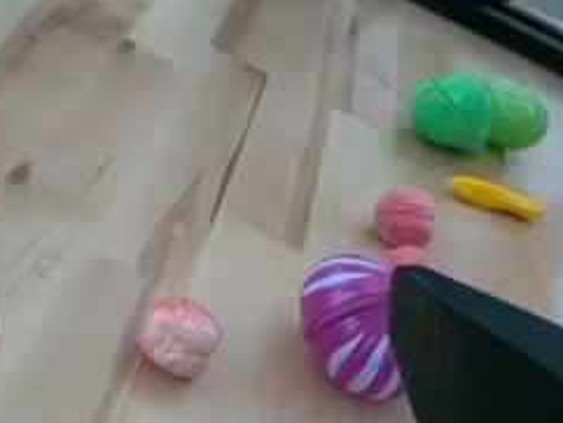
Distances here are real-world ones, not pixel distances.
- Determine the distance from the spot at pixel column 414, row 354 to the spot at pixel column 339, row 414.
- They're about 0.157 meters apart.
- From the spot at pixel column 59, row 167, how far is the spot at pixel column 246, row 47?
- About 0.145 meters, straight-line.
- Distance of the spot at pixel column 339, row 414 from the lens?
- That's 0.257 meters.
- If you stretched a string from the spot at pixel column 295, row 45 straight to the spot at pixel column 1, row 400, how long would it be?
- My estimate is 0.261 meters.
